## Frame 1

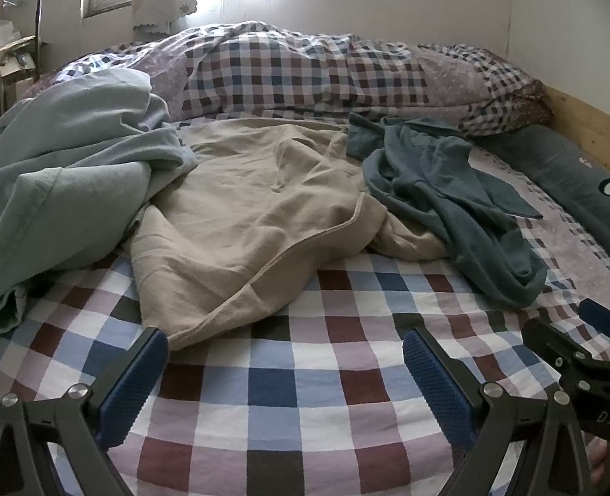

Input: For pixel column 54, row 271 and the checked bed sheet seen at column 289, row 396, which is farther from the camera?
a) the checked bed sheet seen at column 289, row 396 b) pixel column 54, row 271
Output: b)
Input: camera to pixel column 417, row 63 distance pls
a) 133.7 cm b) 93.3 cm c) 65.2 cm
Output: c)
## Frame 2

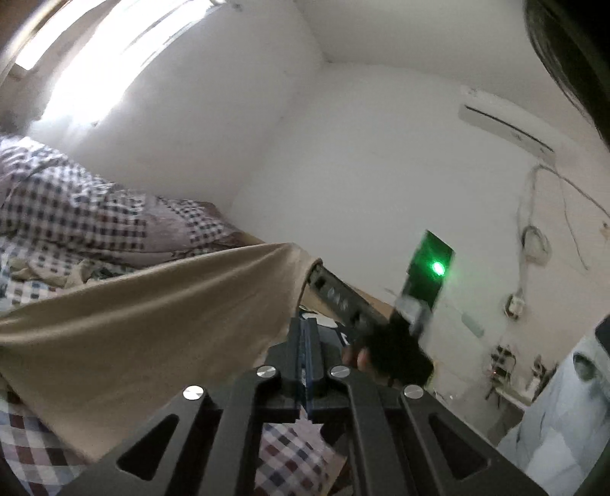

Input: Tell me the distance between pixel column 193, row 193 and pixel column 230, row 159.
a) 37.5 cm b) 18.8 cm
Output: a)
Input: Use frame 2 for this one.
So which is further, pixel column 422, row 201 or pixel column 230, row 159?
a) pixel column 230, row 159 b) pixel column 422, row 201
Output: a)
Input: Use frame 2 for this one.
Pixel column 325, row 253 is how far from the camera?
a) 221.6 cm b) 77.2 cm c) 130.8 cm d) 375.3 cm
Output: c)
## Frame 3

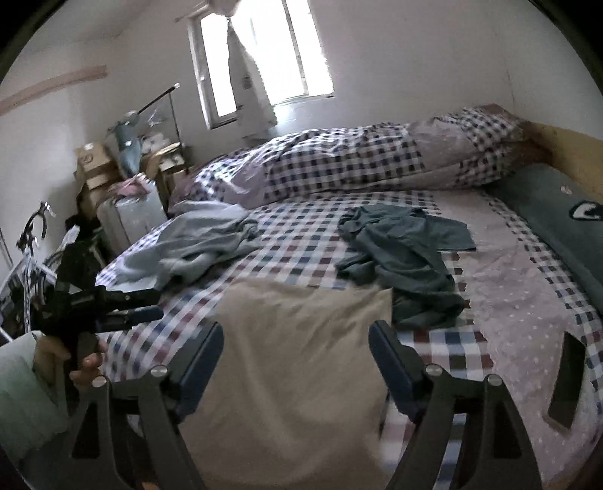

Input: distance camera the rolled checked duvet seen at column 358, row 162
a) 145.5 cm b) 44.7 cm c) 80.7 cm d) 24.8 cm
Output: c)
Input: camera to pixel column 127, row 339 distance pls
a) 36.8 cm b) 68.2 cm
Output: a)
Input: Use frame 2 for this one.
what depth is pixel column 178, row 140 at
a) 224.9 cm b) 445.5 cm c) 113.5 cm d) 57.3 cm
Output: c)
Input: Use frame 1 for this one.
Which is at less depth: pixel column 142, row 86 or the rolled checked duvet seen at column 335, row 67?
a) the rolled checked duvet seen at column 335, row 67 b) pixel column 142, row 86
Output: b)
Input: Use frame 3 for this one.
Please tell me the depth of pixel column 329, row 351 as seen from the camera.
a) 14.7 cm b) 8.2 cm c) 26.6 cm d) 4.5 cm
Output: c)
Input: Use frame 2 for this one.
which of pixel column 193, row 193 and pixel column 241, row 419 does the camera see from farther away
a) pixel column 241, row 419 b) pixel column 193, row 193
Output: b)
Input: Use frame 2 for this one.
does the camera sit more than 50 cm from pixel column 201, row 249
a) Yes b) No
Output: a)
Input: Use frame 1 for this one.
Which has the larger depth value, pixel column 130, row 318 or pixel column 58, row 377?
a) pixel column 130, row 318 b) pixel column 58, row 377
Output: a)
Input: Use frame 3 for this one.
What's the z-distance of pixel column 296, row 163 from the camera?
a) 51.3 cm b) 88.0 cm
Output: b)
